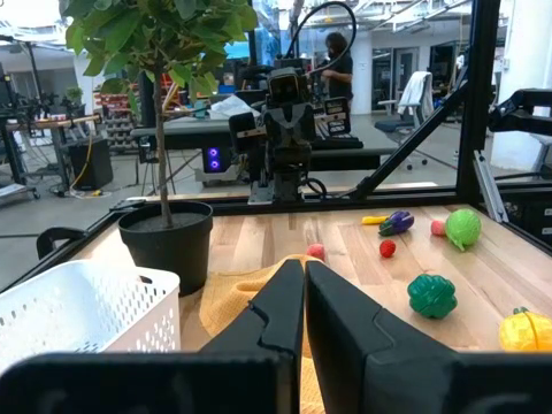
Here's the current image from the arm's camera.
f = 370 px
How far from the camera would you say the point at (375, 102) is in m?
4.725

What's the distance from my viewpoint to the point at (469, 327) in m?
0.405

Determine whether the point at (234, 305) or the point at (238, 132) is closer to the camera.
point at (234, 305)

